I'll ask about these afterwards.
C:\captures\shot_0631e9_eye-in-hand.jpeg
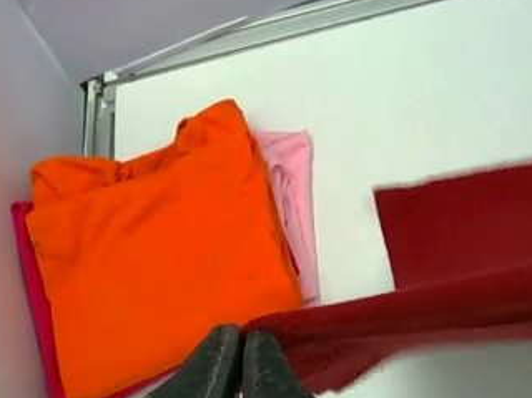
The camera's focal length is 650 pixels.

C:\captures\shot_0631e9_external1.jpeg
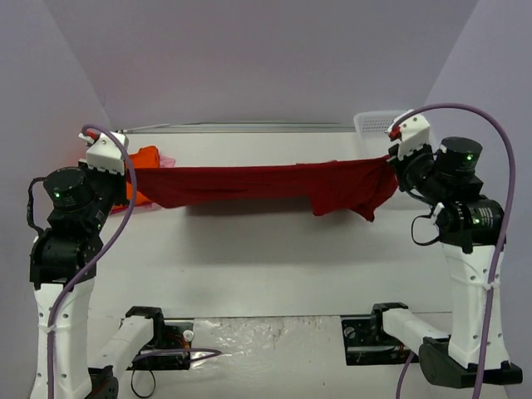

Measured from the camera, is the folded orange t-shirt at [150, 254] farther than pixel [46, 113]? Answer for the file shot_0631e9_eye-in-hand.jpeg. no
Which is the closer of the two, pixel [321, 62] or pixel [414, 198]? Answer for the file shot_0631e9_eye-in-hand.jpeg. pixel [414, 198]
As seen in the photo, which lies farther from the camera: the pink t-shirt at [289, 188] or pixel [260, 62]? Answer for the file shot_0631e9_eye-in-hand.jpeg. pixel [260, 62]
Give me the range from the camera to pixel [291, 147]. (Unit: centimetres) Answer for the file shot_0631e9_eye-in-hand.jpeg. 63.3 centimeters
